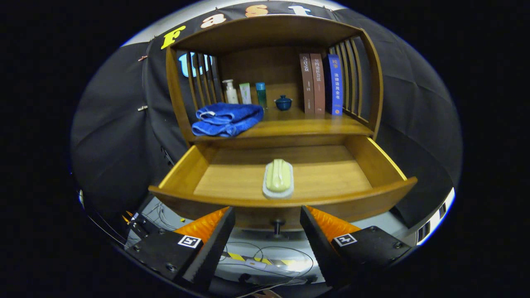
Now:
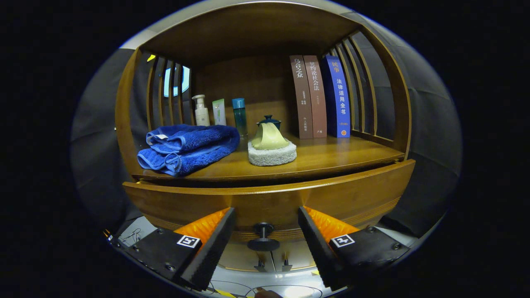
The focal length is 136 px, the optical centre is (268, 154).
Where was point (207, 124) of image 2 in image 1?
[236, 101]
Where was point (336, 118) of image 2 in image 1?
[332, 101]
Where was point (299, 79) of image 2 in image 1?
[306, 72]
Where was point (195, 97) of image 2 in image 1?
[225, 81]
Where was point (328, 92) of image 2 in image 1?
[327, 82]
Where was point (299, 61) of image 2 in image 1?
[306, 59]
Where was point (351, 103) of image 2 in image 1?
[345, 90]
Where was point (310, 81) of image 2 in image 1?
[314, 74]
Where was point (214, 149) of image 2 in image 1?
[249, 120]
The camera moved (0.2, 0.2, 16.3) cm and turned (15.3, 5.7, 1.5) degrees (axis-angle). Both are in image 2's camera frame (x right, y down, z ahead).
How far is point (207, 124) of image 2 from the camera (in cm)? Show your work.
In image 1: (236, 101)
Lens distortion: too large to triangulate
Depth ≈ 38.9 cm
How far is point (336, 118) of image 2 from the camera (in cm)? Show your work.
In image 1: (332, 101)
Lens distortion: too large to triangulate
Depth ≈ 29.9 cm
